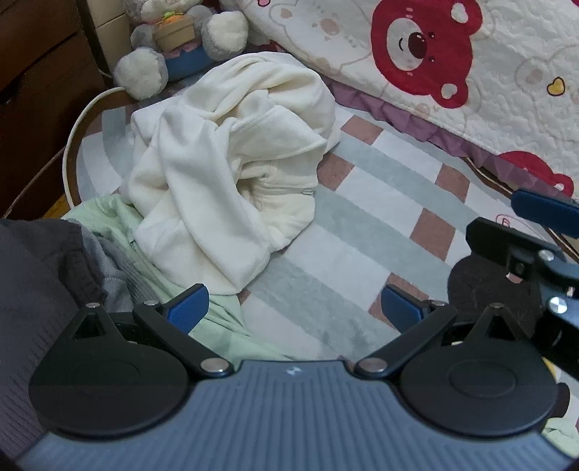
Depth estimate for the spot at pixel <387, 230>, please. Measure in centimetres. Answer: 36.5cm.
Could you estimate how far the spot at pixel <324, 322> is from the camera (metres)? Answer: 0.305m.
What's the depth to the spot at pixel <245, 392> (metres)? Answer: 0.050m.
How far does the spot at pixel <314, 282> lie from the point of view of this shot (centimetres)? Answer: 33.0cm.
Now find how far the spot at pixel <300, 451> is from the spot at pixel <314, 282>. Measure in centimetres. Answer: 29.8cm.
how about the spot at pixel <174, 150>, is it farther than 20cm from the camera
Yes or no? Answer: Yes.
